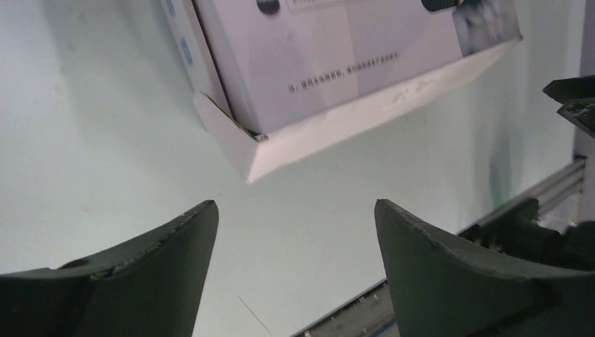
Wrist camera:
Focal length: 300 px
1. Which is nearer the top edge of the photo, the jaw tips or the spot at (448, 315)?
the jaw tips
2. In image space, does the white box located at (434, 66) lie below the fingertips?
no
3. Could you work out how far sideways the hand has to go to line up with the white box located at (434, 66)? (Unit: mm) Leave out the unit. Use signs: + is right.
+98
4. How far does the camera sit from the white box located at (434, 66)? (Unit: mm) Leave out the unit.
214
